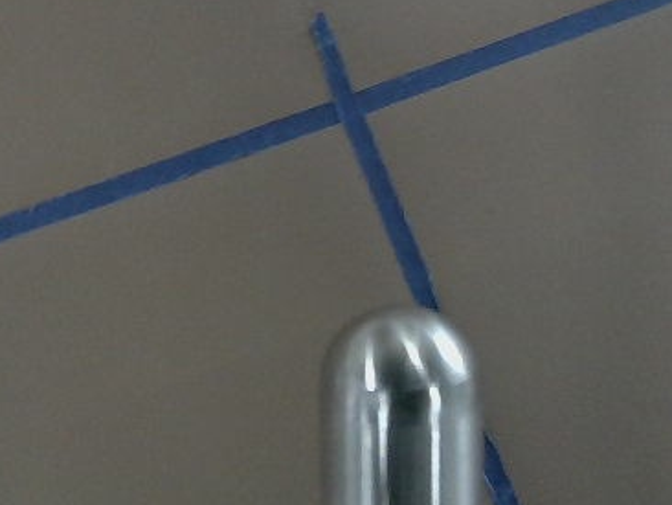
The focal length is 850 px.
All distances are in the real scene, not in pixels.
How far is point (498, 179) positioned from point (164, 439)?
0.166m

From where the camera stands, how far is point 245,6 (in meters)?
0.345

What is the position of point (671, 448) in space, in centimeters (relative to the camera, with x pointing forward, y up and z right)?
(33.7, -7.7, 13.1)

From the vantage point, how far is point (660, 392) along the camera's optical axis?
33.8 centimetres

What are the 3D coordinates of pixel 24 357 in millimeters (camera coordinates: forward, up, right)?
(329, -40, -119)

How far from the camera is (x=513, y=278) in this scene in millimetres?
340

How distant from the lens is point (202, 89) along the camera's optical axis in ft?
1.119

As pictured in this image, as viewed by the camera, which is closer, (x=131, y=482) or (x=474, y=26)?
(x=131, y=482)

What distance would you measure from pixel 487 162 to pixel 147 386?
16.0 cm

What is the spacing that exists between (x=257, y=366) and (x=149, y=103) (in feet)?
0.370

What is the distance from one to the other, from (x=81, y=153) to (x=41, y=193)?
22 mm

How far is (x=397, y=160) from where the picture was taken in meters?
0.342

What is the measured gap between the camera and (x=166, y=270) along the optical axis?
33.4 centimetres

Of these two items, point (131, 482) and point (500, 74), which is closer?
point (131, 482)

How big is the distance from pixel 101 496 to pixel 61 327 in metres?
0.066

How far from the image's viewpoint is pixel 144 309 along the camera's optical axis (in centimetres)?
33.2

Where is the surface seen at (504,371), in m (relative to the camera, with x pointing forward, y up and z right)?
(0.336, -0.047, 0.066)

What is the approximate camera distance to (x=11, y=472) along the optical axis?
325 millimetres

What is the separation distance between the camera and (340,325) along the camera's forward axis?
1.097ft
